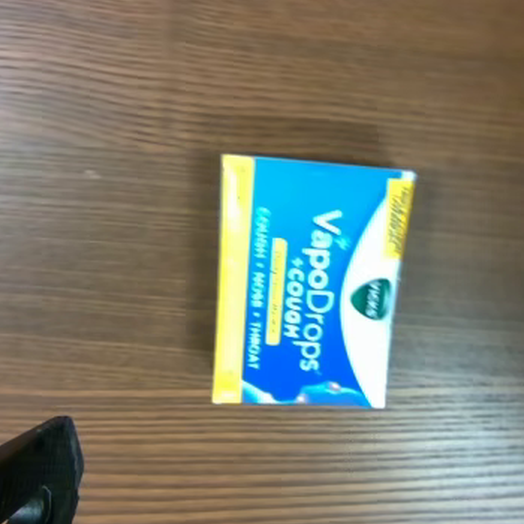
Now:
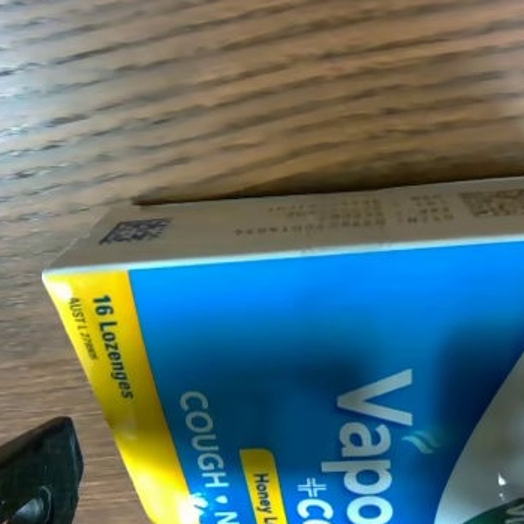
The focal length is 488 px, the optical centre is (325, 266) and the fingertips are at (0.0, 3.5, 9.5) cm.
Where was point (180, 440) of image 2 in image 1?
[252, 230]
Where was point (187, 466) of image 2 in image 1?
[251, 244]
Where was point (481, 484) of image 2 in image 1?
[361, 269]
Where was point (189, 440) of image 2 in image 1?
[256, 231]
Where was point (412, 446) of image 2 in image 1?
[338, 246]
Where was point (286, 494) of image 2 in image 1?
[286, 265]
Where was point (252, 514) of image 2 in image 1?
[269, 275]
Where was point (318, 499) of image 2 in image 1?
[298, 269]
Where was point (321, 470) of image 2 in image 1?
[302, 253]
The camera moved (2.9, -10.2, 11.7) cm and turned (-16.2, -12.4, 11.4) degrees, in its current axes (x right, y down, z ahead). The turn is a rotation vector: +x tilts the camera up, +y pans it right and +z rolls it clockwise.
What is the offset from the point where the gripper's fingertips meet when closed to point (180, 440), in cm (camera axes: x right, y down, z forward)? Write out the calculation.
Match in image 1: (252, 230)
Lens distortion: small
Without the rotation = (252, 230) rotated by (16.2, 12.4, -11.4) degrees = (337, 92)
Disparity in y = 92 − 440 = -348 px
Pixels from centre = 92 − 266 = -174 px
Depth = (focal length × move down − pixels from centre × move ahead) / disparity = (488 × (-10.2) − (-174) × 11.7) / (-348) = (-4977.6 − (-2035.8)) / (-348) = -2941.8 / (-348) = 8.5 cm
Right of the camera = (x − centre x) × depth / focal length = (180 − 325) × 8.5 / 488 = -2.5 cm
Down from the camera = (y − centre y) × depth / focal length = (440 − 266) × 8.5 / 488 = 3.0 cm
Offset = (right, down, depth) − fingertips = (-2.5, 3.0, 8.5) − (0.0, 3.5, 9.5) = (-2.5, -0.5, -1.0) cm
Would closing now pinch that exact spot? maybe
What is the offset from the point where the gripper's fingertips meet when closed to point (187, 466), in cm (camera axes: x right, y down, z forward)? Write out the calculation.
Match in image 1: (251, 244)
Lens distortion: small
Without the rotation = (251, 244) rotated by (16.2, 12.4, -11.4) degrees = (339, 107)
Disparity in y = 107 − 466 = -359 px
Pixels from centre = 107 − 266 = -159 px
Depth = (focal length × move down − pixels from centre × move ahead) / disparity = (488 × (-10.2) − (-159) × 11.7) / (-359) = (-4977.6 − (-1860.3)) / (-359) = -3117.3 / (-359) = 8.7 cm
Right of the camera = (x − centre x) × depth / focal length = (187 − 325) × 8.7 / 488 = -2.5 cm
Down from the camera = (y − centre y) × depth / focal length = (466 − 266) × 8.7 / 488 = 3.6 cm
Offset = (right, down, depth) − fingertips = (-2.5, 3.6, 8.7) − (0.0, 3.5, 9.5) = (-2.5, 0.1, -0.8) cm
Would closing now pinch that exact spot? maybe
